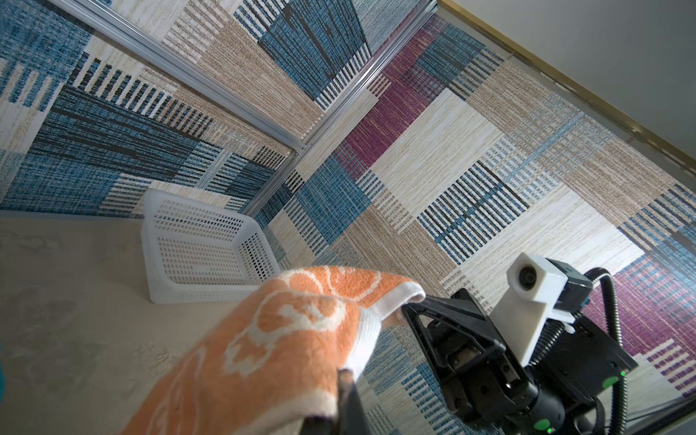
Tell me how far into the scene the surface at (235, 55) sits, measured from the camera.
About 515 millimetres.

How much distance separates the camera from the surface at (263, 214)?
About 940 millimetres.

Which object, the surface at (93, 157) or the surface at (493, 146), has more distance to the camera?
The surface at (493, 146).

Which is further off, the surface at (417, 144) or the surface at (320, 48)?
The surface at (417, 144).

From the viewpoint of this shot, is the surface at (235, 231) under 300 millimetres away? Answer yes or no.
No.

How far apart, point to point, are the surface at (235, 231) and the surface at (320, 48)?
About 564 millimetres.

